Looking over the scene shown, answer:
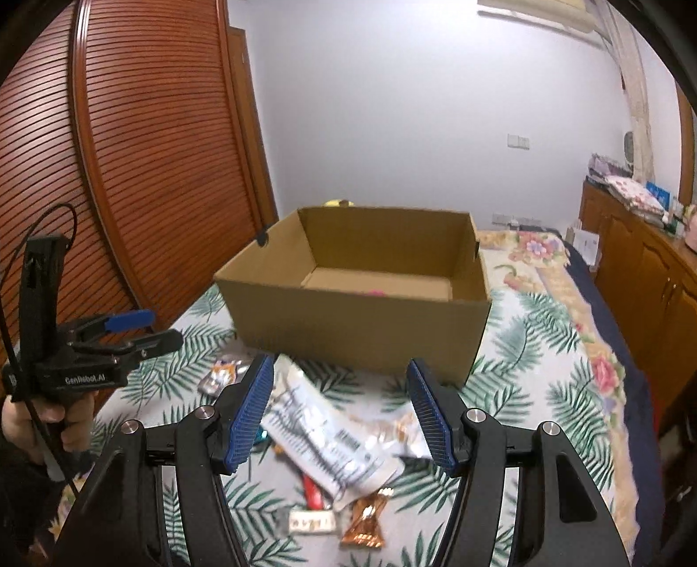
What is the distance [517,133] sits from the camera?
1.418 m

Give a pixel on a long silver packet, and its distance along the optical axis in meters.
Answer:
(329, 443), 0.208 meters

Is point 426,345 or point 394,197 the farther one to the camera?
point 394,197

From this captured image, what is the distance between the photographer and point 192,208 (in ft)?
2.798

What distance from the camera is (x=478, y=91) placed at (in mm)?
1347

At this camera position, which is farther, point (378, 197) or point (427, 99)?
point (378, 197)

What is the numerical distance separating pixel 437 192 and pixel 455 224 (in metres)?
1.650

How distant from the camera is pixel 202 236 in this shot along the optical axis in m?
0.919

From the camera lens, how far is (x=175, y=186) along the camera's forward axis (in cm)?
76.1

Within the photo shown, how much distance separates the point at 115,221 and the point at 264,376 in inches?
31.69

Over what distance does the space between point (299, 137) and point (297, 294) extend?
2038 mm

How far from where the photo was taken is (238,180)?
3.528 ft

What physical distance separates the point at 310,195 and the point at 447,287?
196.0cm

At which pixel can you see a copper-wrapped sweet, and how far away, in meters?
[367,521], 0.163 meters

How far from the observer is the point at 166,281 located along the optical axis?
0.771m

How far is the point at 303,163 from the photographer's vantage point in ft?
6.684

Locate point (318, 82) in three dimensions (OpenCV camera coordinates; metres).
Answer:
(-0.204, -1.486, 1.609)

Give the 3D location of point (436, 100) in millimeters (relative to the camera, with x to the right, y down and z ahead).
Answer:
(606, -1250, 1483)

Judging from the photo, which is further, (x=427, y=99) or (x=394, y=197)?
(x=394, y=197)
